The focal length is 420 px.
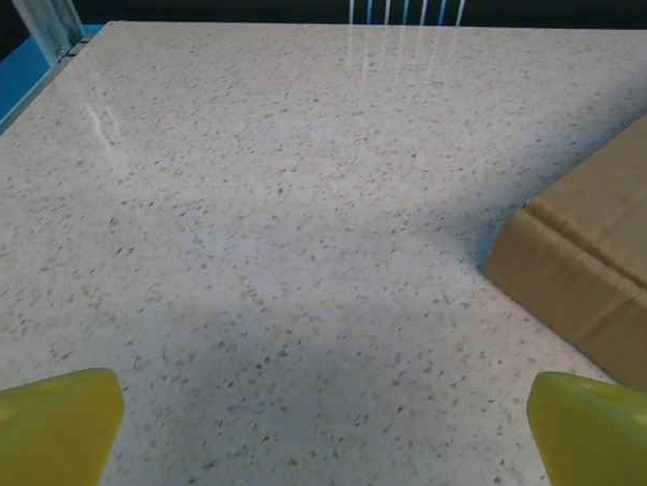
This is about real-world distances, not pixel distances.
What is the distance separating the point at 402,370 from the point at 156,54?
359 mm

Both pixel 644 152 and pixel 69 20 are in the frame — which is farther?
pixel 69 20

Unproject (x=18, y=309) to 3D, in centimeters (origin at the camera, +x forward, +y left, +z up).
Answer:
(21.0, 15.8, -3.5)

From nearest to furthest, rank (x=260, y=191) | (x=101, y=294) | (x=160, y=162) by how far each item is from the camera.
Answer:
(x=101, y=294), (x=260, y=191), (x=160, y=162)

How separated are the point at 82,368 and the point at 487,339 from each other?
19.2 cm

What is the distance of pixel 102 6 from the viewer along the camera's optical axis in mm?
443

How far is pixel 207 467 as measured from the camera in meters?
0.164

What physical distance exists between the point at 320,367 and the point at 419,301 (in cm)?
6.1

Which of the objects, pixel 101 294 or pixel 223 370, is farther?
pixel 101 294

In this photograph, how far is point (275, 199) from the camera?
0.259 m

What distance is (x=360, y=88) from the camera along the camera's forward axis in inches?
13.37

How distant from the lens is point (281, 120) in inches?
12.28

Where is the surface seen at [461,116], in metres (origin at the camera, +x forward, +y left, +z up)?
(0.313, -0.104, 0.096)

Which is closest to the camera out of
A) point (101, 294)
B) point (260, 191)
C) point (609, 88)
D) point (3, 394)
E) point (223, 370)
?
point (3, 394)

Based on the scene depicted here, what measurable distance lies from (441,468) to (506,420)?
3.6 cm

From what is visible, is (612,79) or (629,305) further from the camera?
(612,79)

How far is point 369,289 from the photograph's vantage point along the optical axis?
0.217 m

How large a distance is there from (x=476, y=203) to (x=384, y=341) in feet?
0.368

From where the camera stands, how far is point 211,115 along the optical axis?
1.044ft

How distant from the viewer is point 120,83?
1.151ft

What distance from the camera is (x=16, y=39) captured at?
40.6cm

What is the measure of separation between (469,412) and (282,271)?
112mm

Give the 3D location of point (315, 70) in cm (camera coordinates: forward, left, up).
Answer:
(35.8, 0.7, 15.0)
